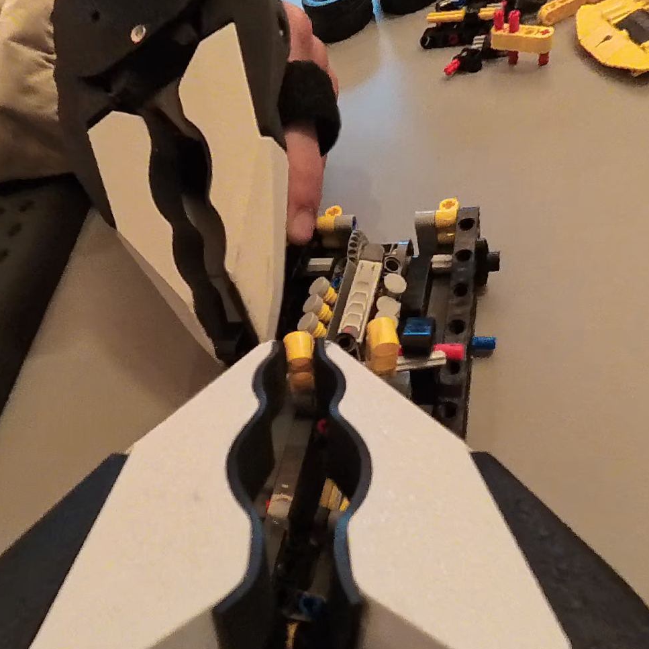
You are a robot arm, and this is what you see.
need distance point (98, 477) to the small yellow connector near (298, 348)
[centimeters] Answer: 7.0 centimeters.
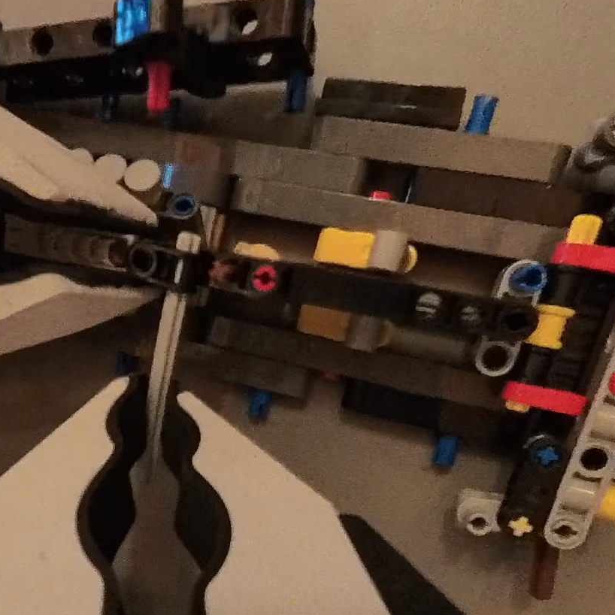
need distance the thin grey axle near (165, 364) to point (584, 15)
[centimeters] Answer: 12.1 centimeters.
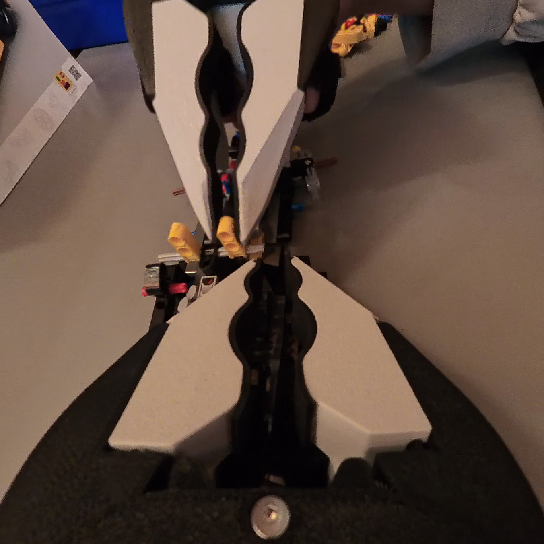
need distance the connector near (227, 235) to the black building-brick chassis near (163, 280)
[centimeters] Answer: 4.3 centimeters.
